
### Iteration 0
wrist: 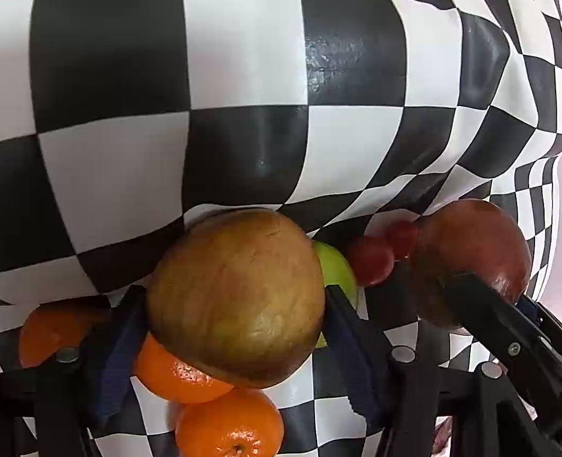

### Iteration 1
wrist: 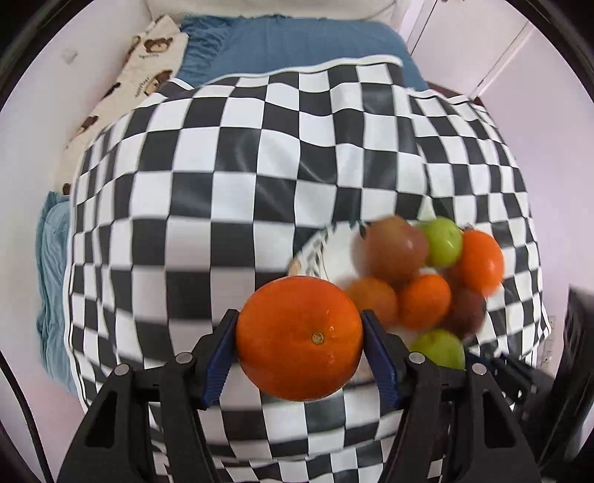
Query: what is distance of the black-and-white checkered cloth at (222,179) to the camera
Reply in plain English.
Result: Close to 7.3 in.
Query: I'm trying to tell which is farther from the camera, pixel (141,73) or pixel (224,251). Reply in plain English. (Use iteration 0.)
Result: Pixel (224,251) is further away.
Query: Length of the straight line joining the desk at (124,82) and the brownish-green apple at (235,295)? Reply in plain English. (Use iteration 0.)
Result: Somewhere around 2.5 in.
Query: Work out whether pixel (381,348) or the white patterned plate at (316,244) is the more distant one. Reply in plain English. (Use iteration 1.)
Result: The white patterned plate at (316,244) is further.
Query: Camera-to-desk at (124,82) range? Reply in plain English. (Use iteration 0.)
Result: Depth: 2.6 in.
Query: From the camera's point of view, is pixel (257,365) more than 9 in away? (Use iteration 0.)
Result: No
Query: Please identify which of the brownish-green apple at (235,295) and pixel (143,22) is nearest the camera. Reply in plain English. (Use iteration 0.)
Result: I'd say pixel (143,22).
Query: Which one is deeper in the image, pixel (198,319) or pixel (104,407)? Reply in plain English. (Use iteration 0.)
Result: Pixel (198,319), by depth.
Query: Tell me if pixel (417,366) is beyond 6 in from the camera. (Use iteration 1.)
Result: No
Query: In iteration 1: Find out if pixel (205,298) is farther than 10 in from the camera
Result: No
